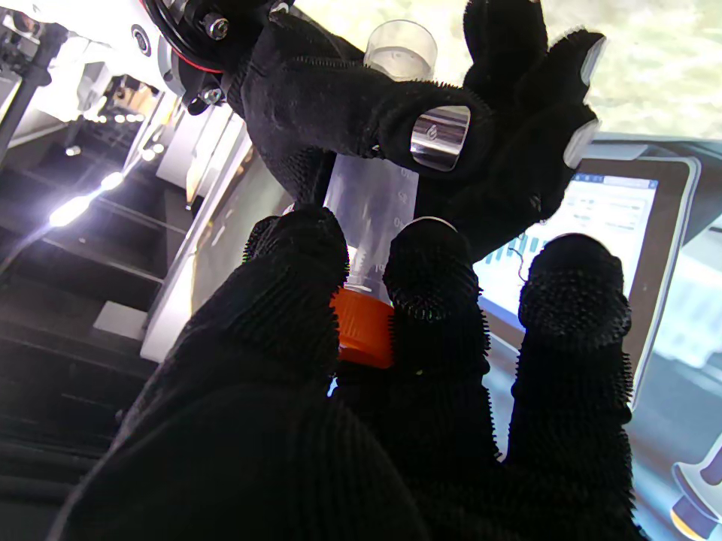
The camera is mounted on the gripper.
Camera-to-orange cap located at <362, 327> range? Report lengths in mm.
The orange cap located at <362, 327> has a depth from the camera of 119 millimeters.
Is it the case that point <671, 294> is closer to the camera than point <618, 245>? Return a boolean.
true
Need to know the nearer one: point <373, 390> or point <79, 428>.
Of point <373, 390> and point <79, 428>, nearest the camera position is point <373, 390>.
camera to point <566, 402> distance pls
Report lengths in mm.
Along the camera's viewing axis, point <566, 402> is 100 millimeters out.
